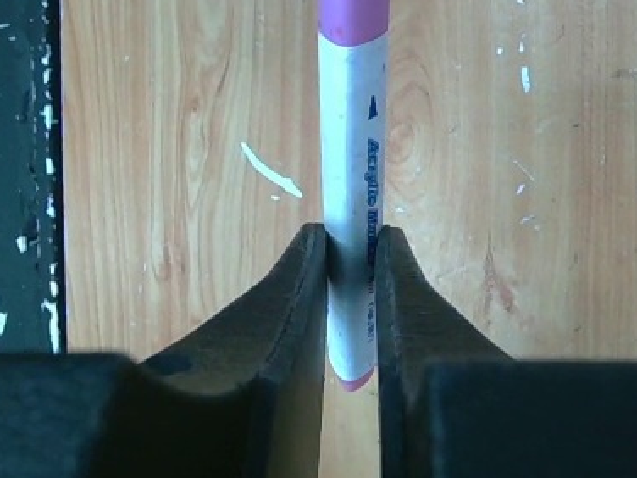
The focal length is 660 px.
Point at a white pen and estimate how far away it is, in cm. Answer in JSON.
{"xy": [356, 165], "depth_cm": 12.6}
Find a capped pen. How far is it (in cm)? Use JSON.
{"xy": [356, 95], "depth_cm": 11.8}
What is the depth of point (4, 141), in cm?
31.7
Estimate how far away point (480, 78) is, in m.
0.23
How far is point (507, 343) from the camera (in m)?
0.23
